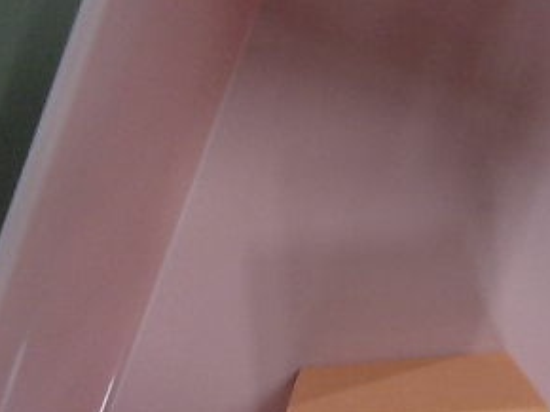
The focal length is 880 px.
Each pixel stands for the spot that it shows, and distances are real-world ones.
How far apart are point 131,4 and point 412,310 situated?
12.9 centimetres

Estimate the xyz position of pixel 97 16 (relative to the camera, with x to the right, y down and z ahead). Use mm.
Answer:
(-31, -34, 163)

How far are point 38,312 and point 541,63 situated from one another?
0.504 feet

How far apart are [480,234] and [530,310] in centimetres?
2.7

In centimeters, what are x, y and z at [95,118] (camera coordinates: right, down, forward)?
(-3.5, -1.7, 17.9)

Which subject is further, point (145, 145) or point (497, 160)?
point (497, 160)

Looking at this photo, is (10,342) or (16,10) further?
(16,10)

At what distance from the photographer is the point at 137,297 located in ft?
0.837

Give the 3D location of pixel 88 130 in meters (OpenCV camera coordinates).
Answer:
(-0.036, -0.015, 0.177)

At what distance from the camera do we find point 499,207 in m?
0.254

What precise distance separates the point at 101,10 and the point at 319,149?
0.108 m

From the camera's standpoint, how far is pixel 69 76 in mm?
164

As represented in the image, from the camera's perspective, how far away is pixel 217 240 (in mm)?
265

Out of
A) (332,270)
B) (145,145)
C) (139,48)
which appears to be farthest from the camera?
(332,270)

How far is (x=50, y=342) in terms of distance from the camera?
20.2 cm

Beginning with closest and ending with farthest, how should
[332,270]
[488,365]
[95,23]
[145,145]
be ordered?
[95,23] < [145,145] < [488,365] < [332,270]

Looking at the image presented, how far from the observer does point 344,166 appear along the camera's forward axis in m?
0.259

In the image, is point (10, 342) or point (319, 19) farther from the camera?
point (319, 19)

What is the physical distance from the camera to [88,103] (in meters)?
0.172

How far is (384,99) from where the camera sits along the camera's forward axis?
0.257 m

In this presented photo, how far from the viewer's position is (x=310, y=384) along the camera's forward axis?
24.0 centimetres

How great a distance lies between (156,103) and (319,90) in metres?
0.065

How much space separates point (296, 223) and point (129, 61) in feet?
0.299
